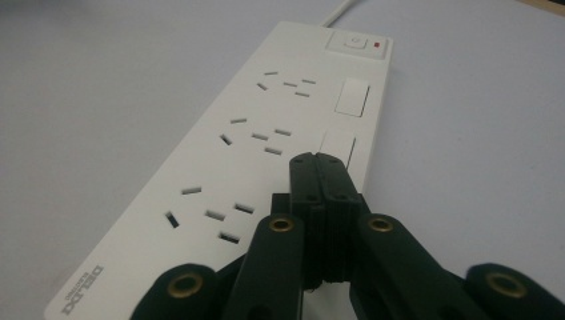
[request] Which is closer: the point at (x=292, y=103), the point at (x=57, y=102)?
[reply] point at (x=292, y=103)
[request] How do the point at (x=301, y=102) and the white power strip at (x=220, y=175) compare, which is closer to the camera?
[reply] white power strip at (x=220, y=175)
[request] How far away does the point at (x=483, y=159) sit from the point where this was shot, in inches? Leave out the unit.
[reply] 6.5
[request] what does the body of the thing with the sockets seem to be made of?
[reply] white plastic
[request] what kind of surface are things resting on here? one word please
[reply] table
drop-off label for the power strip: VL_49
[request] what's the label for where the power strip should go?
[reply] the power strip should go to VL_49.
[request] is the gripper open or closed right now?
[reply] it looks closed
